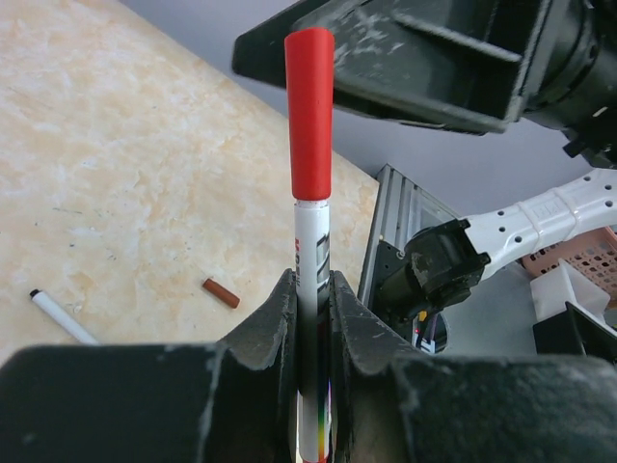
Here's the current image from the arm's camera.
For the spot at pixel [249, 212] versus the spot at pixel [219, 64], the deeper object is the spot at pixel [219, 64].
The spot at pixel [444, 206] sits 0.77 m from the camera.
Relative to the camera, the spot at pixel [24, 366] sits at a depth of 0.03 m.
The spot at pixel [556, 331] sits 0.63 m from the camera.
